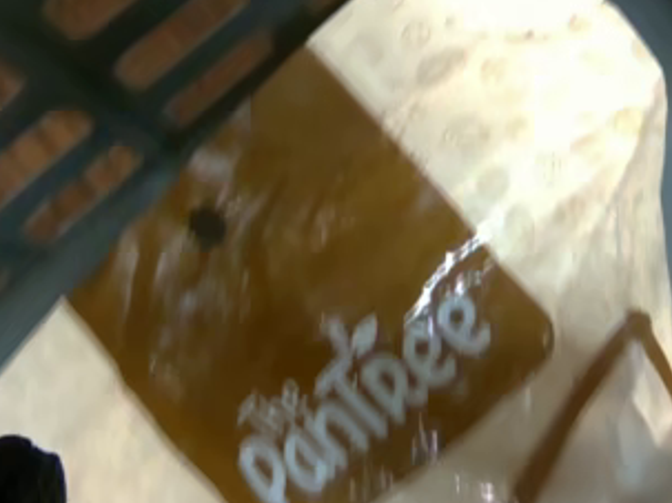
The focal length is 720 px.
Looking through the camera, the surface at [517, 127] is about 14.7 cm away.
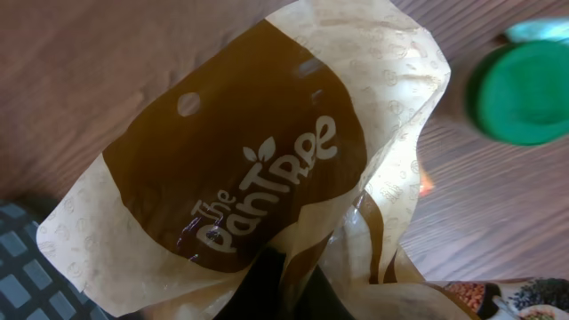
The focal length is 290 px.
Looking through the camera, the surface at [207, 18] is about 26.0 cm away.
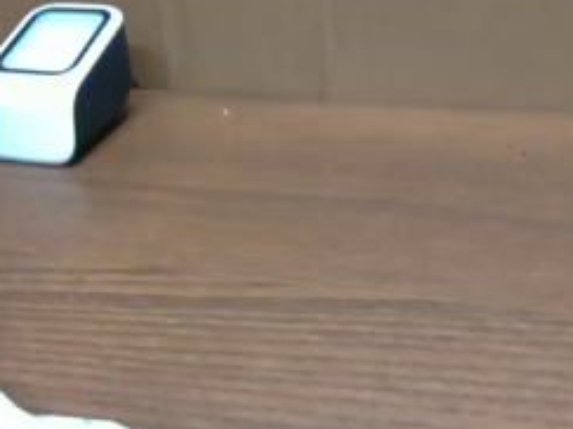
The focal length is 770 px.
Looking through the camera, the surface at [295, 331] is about 39.9 cm away.
